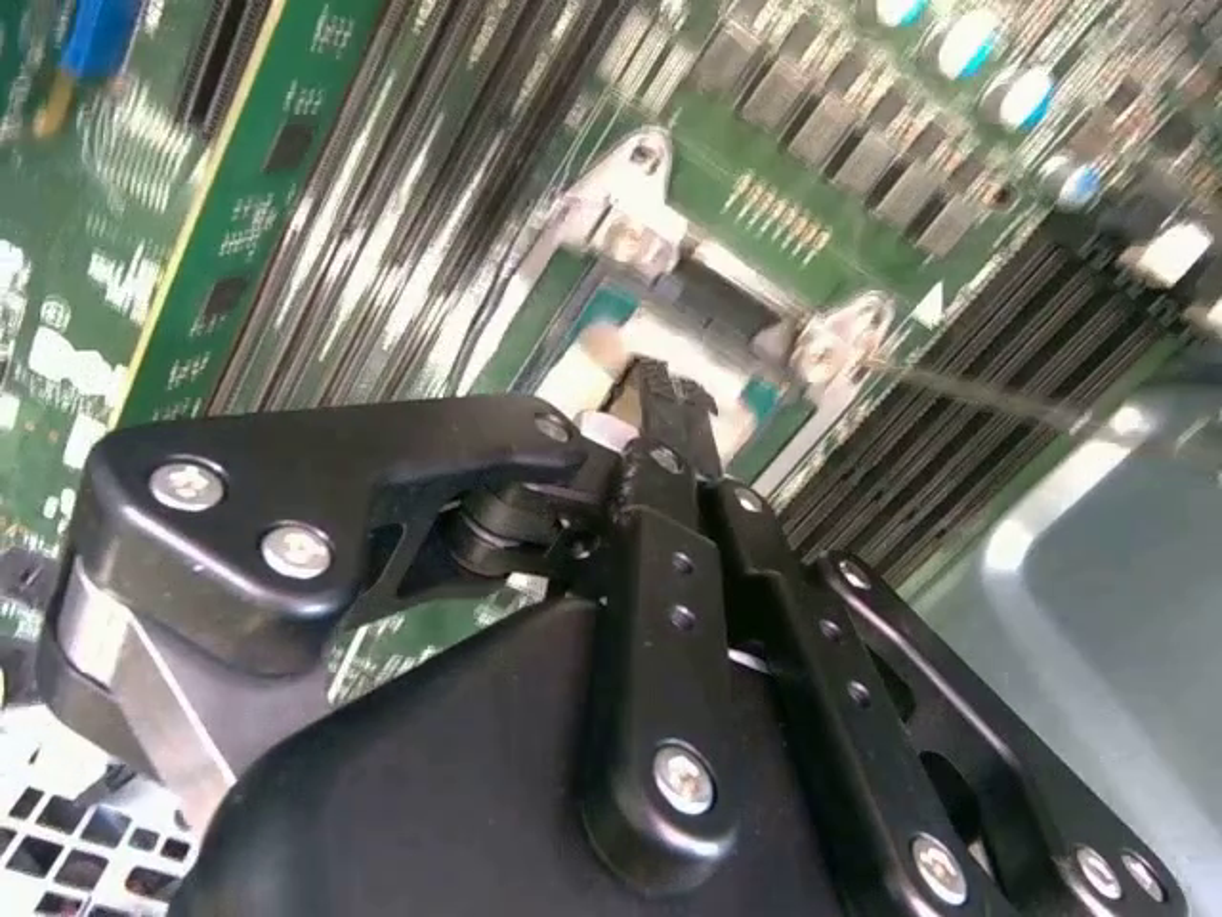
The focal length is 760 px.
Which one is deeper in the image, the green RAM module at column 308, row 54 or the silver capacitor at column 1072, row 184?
the silver capacitor
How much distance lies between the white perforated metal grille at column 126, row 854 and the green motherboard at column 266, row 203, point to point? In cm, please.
22 centimeters
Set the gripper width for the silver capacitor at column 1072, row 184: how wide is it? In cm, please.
1 centimeter
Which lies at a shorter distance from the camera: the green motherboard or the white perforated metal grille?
the green motherboard
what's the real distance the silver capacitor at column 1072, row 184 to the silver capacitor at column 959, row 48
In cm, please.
3 centimeters
